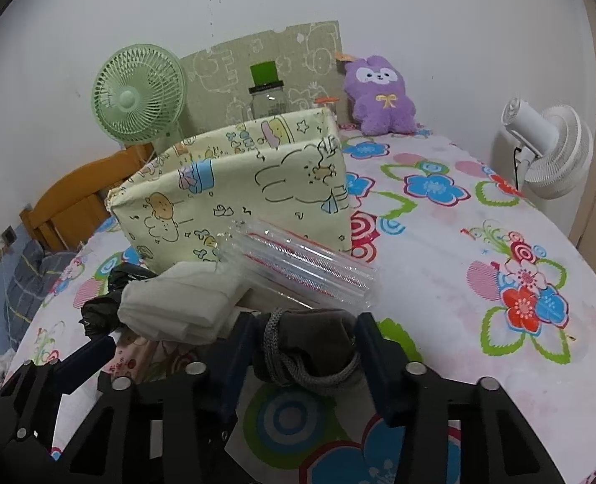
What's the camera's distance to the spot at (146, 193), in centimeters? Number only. 16.5
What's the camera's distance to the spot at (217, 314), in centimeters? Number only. 13.4
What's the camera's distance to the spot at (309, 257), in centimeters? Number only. 14.9
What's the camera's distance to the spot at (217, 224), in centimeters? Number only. 18.4
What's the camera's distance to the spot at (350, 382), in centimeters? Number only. 10.4
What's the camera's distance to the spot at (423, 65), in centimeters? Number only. 48.5
